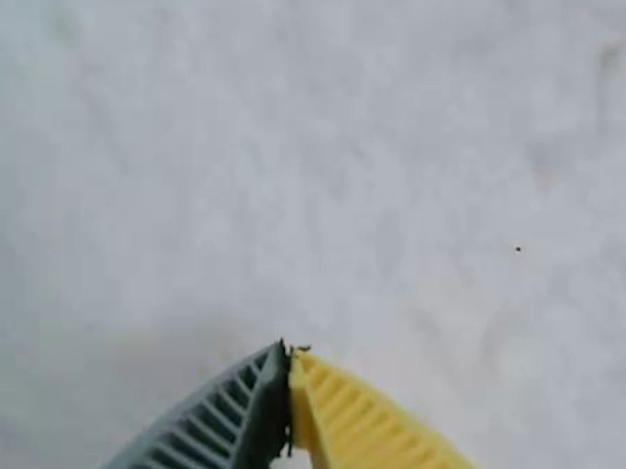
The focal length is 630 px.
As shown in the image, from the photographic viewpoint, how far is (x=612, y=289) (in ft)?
0.452

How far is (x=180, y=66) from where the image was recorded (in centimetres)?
16.1

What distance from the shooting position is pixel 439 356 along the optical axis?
0.138 metres

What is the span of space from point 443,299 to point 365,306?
0.018 metres

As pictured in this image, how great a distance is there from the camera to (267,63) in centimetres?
15.9

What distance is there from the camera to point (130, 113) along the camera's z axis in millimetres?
159

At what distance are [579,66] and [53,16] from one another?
0.132 meters

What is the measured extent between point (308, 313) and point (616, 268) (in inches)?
2.74

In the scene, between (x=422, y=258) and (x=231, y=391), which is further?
(x=422, y=258)

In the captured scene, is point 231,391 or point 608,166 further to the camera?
point 608,166

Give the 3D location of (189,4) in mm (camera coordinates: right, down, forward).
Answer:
(-31, -58, 165)

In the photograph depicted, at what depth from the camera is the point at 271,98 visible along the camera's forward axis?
0.156m

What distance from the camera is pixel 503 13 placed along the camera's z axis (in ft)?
0.511

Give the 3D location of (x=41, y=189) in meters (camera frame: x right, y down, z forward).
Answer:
(-0.066, -0.011, 0.157)

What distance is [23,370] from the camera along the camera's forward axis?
146mm

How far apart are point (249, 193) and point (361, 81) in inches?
1.52

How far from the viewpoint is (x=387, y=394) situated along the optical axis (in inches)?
5.38

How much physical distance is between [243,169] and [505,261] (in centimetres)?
6.5

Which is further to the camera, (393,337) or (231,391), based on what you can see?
(393,337)

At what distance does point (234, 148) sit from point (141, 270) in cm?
3.6

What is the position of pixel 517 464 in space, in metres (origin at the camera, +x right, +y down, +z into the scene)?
(0.043, 0.049, 0.131)
